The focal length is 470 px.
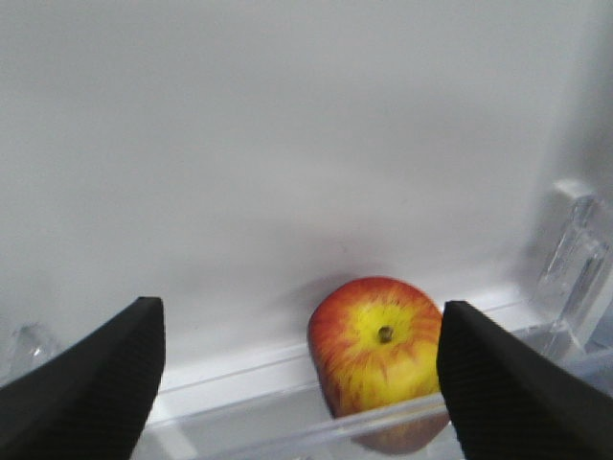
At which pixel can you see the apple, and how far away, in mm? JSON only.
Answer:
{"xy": [378, 350], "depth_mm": 201}

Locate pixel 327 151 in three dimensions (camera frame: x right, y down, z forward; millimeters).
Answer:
(8, -27, 198)

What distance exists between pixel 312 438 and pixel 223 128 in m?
0.132

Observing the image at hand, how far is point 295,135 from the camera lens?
0.625ft

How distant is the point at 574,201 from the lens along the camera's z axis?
241mm

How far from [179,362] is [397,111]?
176mm

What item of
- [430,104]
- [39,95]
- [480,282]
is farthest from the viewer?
[480,282]

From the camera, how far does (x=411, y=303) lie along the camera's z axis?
21.2 centimetres

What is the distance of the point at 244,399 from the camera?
0.262 meters

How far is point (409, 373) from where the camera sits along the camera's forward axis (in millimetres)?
197

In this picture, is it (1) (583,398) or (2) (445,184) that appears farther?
(2) (445,184)

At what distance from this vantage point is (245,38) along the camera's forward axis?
167 millimetres

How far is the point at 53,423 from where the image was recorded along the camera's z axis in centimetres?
6.7

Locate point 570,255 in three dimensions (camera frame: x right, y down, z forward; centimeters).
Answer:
(14.0, 2.1, 25.5)

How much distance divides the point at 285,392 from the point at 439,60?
18.8 centimetres

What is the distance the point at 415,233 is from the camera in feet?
0.779

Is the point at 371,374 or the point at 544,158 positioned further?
the point at 544,158

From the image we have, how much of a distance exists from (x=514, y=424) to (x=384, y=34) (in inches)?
5.41
